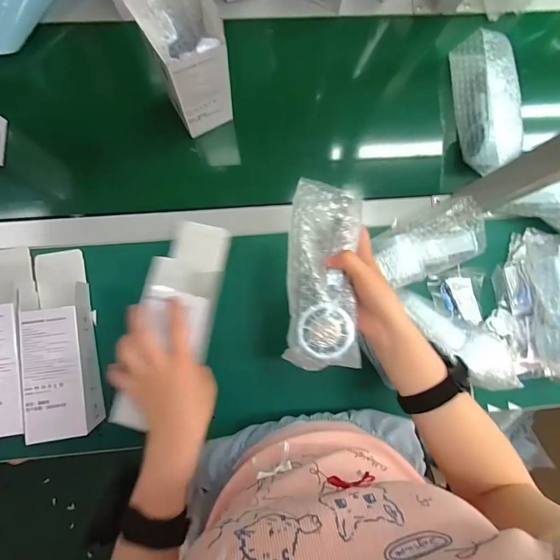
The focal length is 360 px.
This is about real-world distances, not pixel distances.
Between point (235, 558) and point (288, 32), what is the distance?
785 mm

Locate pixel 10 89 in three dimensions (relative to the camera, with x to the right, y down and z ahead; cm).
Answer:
(-44.2, -31.3, 59.0)

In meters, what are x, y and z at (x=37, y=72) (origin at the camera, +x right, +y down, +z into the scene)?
(-0.399, -0.342, 0.592)

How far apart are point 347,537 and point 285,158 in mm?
789

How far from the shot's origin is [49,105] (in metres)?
0.631

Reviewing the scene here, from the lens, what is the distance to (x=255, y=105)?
30.40 inches

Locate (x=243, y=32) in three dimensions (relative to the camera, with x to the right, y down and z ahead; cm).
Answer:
(-6.7, -44.7, 65.0)

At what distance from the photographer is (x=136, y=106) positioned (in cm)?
67.3

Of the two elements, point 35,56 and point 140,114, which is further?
point 140,114

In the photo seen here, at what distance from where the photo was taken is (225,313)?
0.595 m

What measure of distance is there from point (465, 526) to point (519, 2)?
0.729 m

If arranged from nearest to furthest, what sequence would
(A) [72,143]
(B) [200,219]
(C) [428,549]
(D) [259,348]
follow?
1. (C) [428,549]
2. (B) [200,219]
3. (D) [259,348]
4. (A) [72,143]

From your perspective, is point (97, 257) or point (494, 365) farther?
point (97, 257)

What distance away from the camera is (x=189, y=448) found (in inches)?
13.54

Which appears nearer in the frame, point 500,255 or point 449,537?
point 449,537

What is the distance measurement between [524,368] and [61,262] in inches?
28.41

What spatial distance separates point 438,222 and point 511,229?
15.7 cm

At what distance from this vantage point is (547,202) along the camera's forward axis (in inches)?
20.10

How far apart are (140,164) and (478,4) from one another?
656mm

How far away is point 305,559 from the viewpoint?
202 mm

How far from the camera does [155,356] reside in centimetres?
36.5

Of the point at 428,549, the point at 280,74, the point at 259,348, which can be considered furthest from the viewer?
the point at 280,74

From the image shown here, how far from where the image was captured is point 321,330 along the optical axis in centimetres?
36.7
